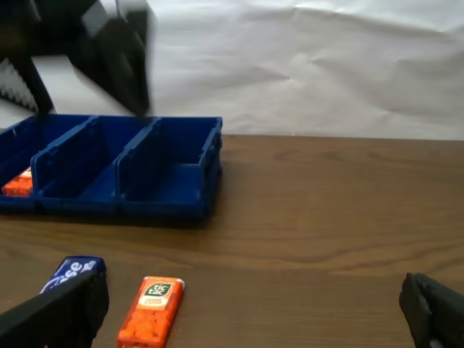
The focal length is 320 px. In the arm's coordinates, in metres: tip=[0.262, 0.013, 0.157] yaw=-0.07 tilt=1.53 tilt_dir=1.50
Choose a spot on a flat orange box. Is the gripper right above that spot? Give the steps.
Flat orange box: at (15, 184)
Spot straight below the gripper: below the picture
Gap right in the picture: about -0.301 m
Gap up in the picture: about 0.248 m
Picture right, in the arm's axes = (cos(yaw), sin(yaw)) = (cos(-0.07), sin(-0.07)) = (0.998, -0.070)
Picture up, in the arm's axes = (-sin(yaw), cos(yaw)) = (0.070, 0.998)
Move = gap right * picture right + gap up * picture up = -0.301 * (0.998, -0.070) + 0.248 * (0.070, 0.998) = (-0.283, 0.269) m
New position = tip + move = (0.262, 0.013) + (-0.283, 0.269) = (-0.021, 0.282) m
Length of the move = sqrt((-0.283)^2 + 0.269^2) = 0.390 m
Lined up (within 0.02 m)? 0.390 >= 0.02, so no
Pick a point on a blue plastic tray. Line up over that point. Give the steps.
Blue plastic tray: at (172, 184)
Spot straight below the gripper: below the picture
Gap right in the picture: about -0.130 m
Gap up in the picture: about 0.313 m
Picture right, in the arm's axes = (cos(yaw), sin(yaw)) = (cos(-0.07), sin(-0.07)) = (0.998, -0.070)
Picture up, in the arm's axes = (-sin(yaw), cos(yaw)) = (0.070, 0.998)
Move = gap right * picture right + gap up * picture up = -0.130 * (0.998, -0.070) + 0.313 * (0.070, 0.998) = (-0.108, 0.321) m
New position = tip + move = (0.262, 0.013) + (-0.108, 0.321) = (0.154, 0.334) m
Length of the move = sqrt((-0.108)^2 + 0.321^2) = 0.339 m
Lined up already (within 0.02 m)? 0.339 >= 0.02, so no
